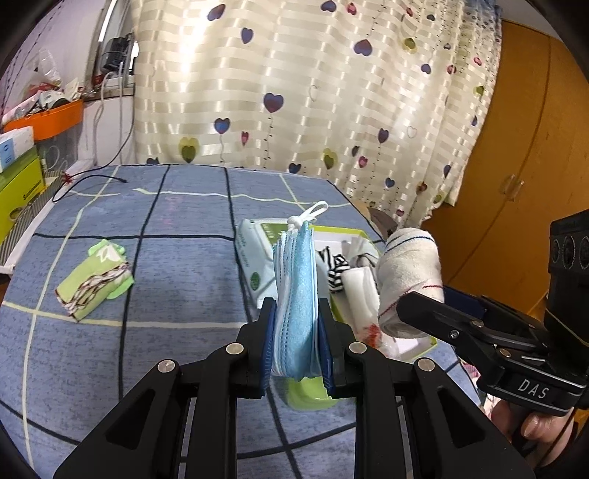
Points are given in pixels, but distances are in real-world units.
Pixel 260,419 lies at a distance from pixel 194,154 of about 0.617 metres.
From where the picture was taken, pixel 260,419 is about 0.181 metres away.
The photo places pixel 145,214 at a depth of 0.355 metres.
From the viewpoint of this photo, pixel 194,154 is 0.549 metres away.
Looking through the camera, pixel 246,369 is about 0.071 metres away.
The range from the camera to pixel 153,119 is 0.450 metres.
